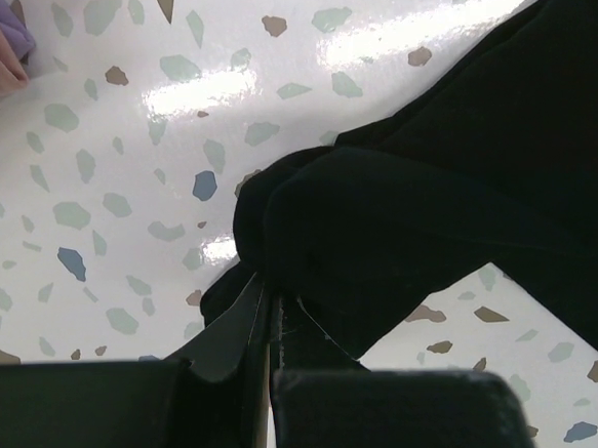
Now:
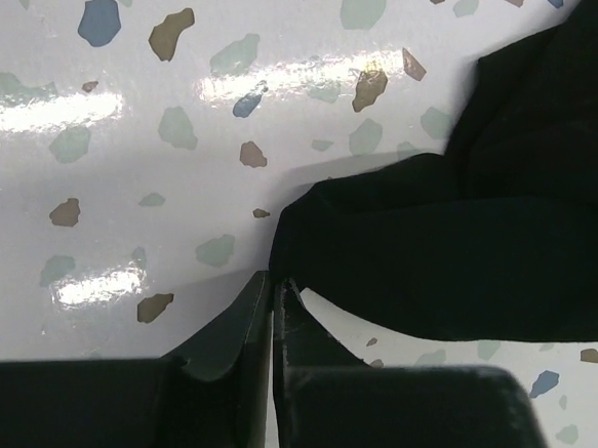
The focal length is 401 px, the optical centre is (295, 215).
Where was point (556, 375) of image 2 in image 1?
[594, 427]
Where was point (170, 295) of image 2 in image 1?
hidden
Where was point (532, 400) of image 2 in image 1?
[567, 444]
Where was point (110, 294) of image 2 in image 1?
hidden
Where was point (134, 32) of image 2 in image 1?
[225, 189]
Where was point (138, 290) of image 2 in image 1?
hidden
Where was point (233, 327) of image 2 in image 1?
on the gripper
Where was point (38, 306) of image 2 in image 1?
hidden
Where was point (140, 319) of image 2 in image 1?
hidden
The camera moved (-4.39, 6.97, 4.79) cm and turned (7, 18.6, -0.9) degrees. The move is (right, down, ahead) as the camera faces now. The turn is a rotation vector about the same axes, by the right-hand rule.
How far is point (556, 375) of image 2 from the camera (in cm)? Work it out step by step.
Same point in image 1: (594, 427)
Lens distortion: small
Without the rotation = (594, 427) rotated by (-7, -18.6, 0.9) degrees = (436, 456)
Disparity in x = 436 - 556 = -120 px
Pixels from centre = 436 - 295 = 141 px
Depth = (focal length * move right - pixels from centre * move ahead) / disparity = (401 * (-4.39) - 141 * 4.79) / (-120) = (-1760.39 - 675.39) / (-120) = -2435.78 / (-120) = 20.3 cm
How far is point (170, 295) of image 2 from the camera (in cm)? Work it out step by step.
Same point in image 1: hidden, so can't triangulate
Depth ~ 14.8 cm
